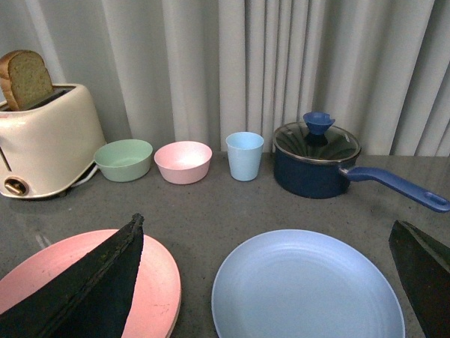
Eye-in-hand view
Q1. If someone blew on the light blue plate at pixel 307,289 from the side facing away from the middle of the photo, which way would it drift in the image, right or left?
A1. left

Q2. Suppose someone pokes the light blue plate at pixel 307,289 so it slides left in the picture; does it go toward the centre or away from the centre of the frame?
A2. toward the centre

